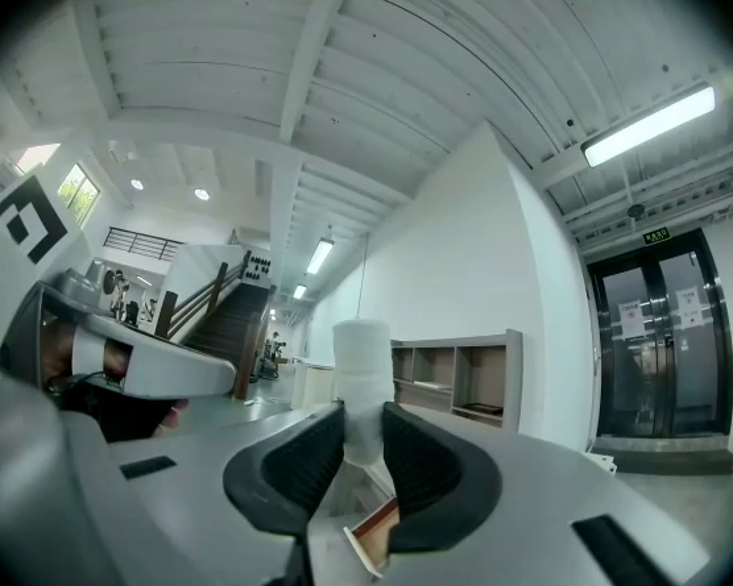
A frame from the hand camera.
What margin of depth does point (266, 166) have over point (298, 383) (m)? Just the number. 0.82
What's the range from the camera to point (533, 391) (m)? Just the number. 0.58
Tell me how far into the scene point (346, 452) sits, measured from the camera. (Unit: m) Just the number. 0.10
